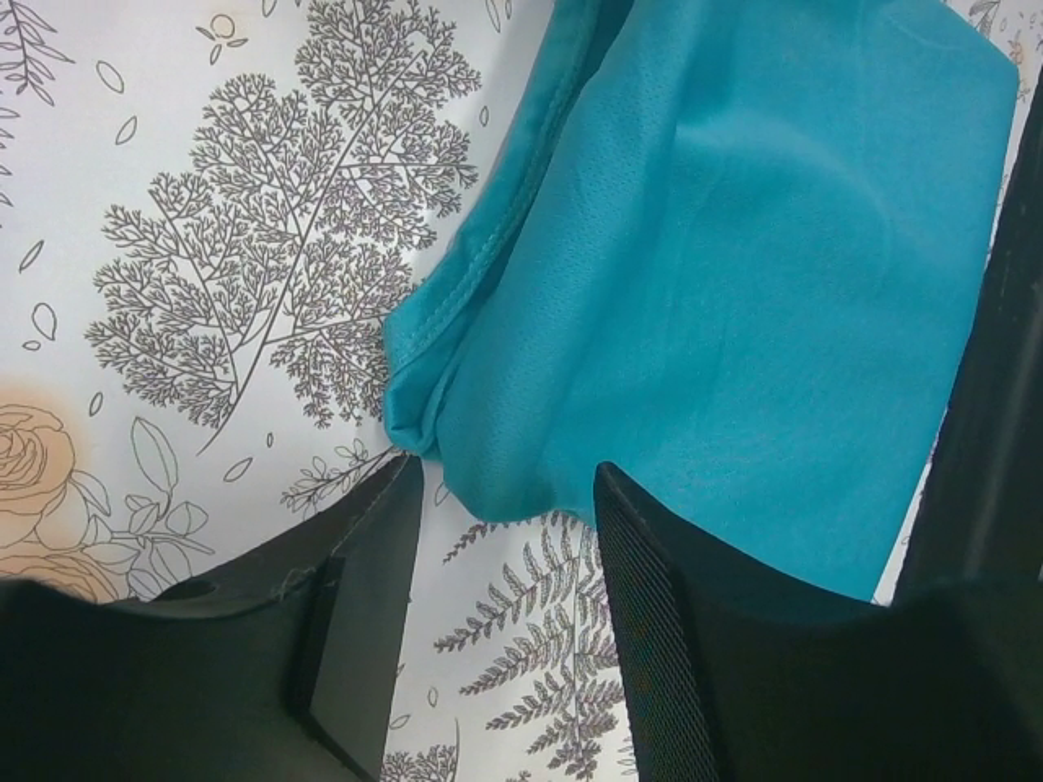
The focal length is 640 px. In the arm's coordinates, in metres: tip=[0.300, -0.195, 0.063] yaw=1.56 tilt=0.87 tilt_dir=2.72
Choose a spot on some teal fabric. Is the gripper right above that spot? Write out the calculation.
Teal fabric: at (704, 285)
Going straight down, the gripper lands at: (497, 471)
Offset right in the picture ~ 0.074 m
Offset up in the picture ~ 0.047 m
Picture right, in the arm's axes = (cos(yaw), sin(yaw)) = (cos(1.56), sin(1.56)) = (0.011, 1.000)
Picture up, in the arm's axes = (-sin(yaw), cos(yaw)) = (-1.000, 0.011)
Move = offset right * picture right + offset up * picture up = 0.074 * (0.011, 1.000) + 0.047 * (-1.000, 0.011) = (-0.046, 0.075) m
New position = tip + move = (0.300, -0.195) + (-0.046, 0.075) = (0.254, -0.120) m
Distance to move = sqrt((-0.046)**2 + 0.075**2) = 0.088 m
Lined up (within 0.02 m)? 0.088 >= 0.02, so no
